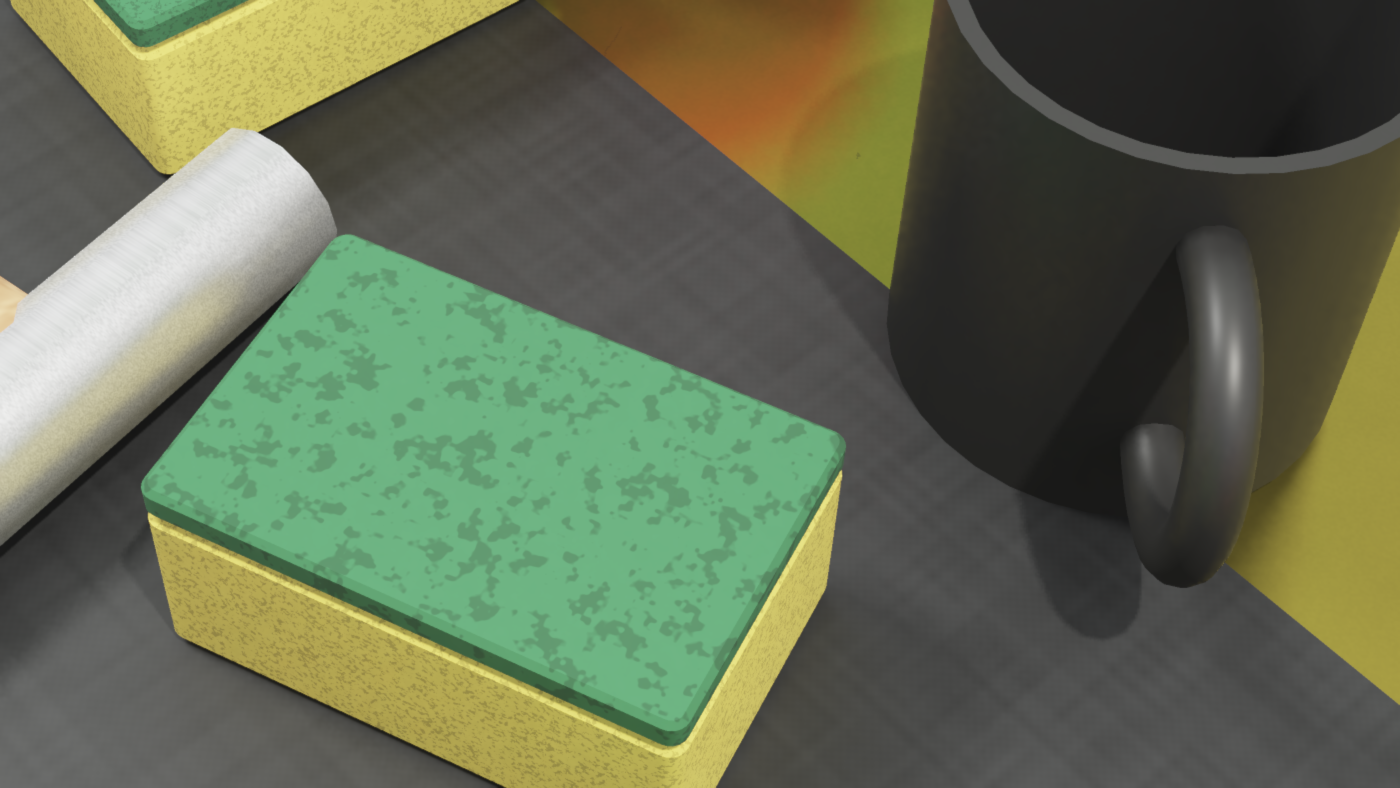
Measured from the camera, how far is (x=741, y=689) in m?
0.352

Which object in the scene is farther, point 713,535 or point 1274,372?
point 1274,372

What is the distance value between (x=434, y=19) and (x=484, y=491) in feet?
0.436

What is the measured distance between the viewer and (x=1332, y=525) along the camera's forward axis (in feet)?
1.314

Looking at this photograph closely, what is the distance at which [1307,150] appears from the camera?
41.2 centimetres

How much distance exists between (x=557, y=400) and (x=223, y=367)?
77 mm

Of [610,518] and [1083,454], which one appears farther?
[1083,454]

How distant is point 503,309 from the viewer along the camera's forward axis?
0.368 meters

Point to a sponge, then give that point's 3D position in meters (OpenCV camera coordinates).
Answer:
(495, 530), at (-0.028, 0.019, 0.344)

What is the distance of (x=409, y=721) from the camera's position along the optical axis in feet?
1.179

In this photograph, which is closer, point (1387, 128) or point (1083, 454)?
point (1387, 128)

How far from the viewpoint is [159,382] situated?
389mm

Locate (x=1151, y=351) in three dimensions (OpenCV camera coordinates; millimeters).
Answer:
(67, -6, 365)

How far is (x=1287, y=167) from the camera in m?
0.335

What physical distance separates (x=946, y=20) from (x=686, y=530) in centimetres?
8.2

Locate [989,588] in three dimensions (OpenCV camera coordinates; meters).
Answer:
(0.045, 0.031, 0.388)

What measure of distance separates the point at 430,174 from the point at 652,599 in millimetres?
127

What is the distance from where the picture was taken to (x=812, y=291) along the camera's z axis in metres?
0.424
